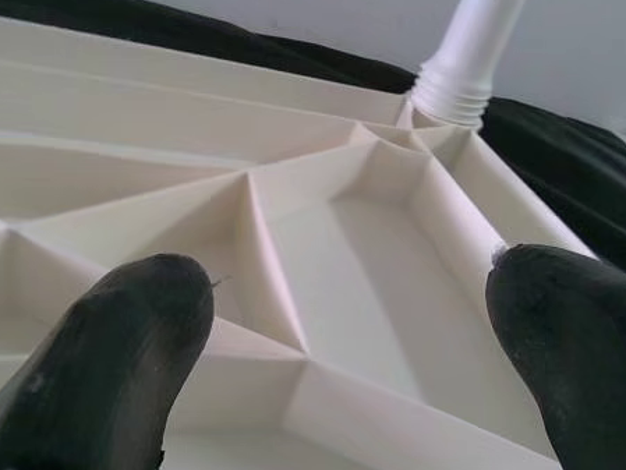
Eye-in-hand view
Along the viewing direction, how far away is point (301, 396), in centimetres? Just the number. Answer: 18.3
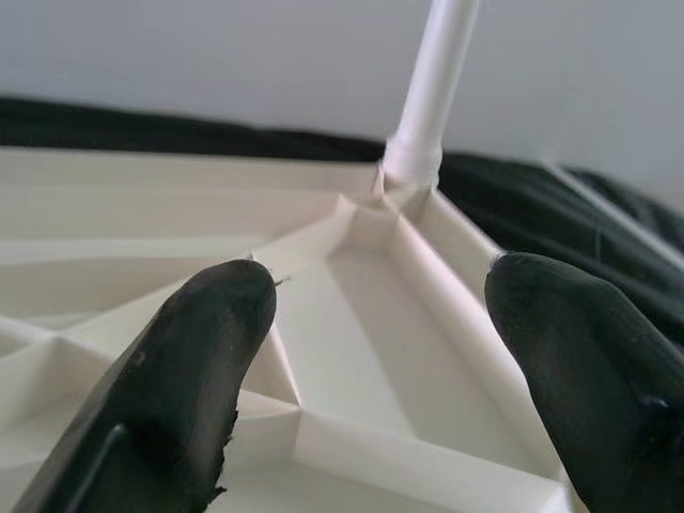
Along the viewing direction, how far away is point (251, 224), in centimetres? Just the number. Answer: 27.8
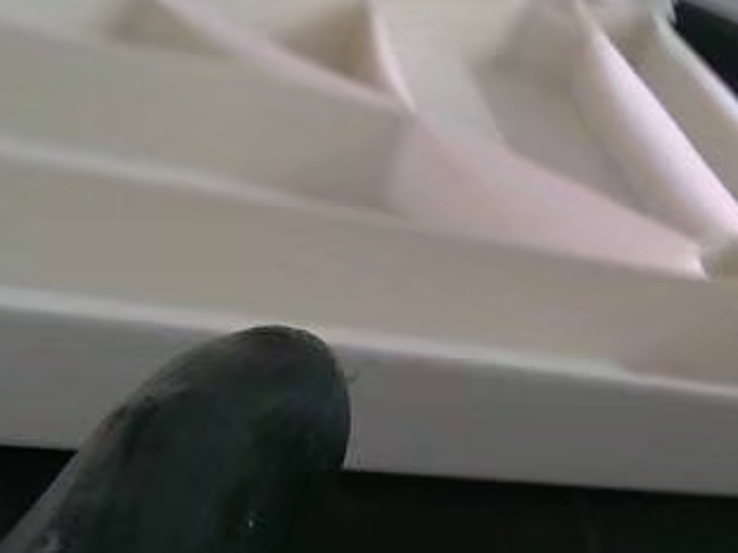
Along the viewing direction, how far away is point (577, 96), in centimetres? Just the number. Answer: 40.9
